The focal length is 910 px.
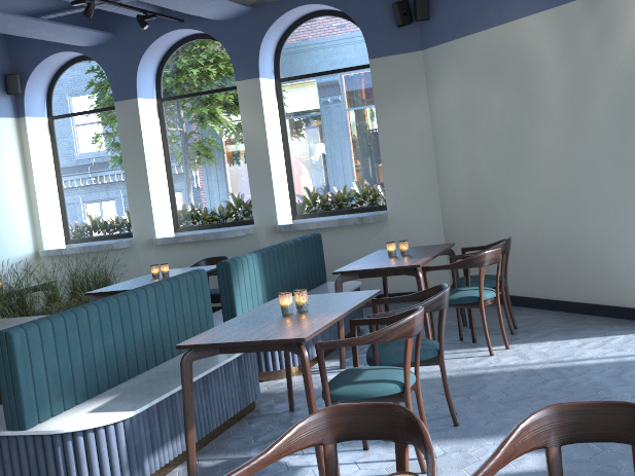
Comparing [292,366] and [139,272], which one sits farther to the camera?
[139,272]

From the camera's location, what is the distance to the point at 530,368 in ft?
20.8

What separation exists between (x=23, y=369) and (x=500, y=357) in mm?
3654

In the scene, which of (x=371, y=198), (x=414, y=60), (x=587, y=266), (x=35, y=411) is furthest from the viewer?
(x=371, y=198)

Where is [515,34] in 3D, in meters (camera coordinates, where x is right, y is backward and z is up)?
(1.81, -8.36, 1.86)

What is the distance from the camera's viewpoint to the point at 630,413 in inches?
99.3

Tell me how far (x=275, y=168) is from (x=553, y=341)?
14.6 ft

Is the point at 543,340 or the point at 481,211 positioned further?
the point at 481,211

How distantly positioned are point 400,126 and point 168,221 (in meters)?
3.26

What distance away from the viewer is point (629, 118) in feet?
23.9

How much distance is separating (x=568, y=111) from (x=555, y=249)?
1.26 meters

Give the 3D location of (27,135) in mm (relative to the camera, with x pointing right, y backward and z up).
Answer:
(-3650, -11408, 1294)

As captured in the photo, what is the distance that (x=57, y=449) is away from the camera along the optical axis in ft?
14.5

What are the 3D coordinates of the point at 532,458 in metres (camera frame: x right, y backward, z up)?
(1.06, -4.52, -1.08)

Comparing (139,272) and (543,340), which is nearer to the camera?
(543,340)

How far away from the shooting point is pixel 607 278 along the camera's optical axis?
7.76 meters

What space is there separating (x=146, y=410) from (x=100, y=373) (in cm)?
50

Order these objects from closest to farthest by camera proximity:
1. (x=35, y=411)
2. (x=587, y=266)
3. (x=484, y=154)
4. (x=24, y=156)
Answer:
1. (x=35, y=411)
2. (x=587, y=266)
3. (x=484, y=154)
4. (x=24, y=156)

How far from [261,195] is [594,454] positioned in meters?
6.54

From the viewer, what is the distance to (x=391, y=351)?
5.15 meters

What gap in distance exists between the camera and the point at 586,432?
8.42 feet

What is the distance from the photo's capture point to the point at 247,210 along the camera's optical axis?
36.5 ft

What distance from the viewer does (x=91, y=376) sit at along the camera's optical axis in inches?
197
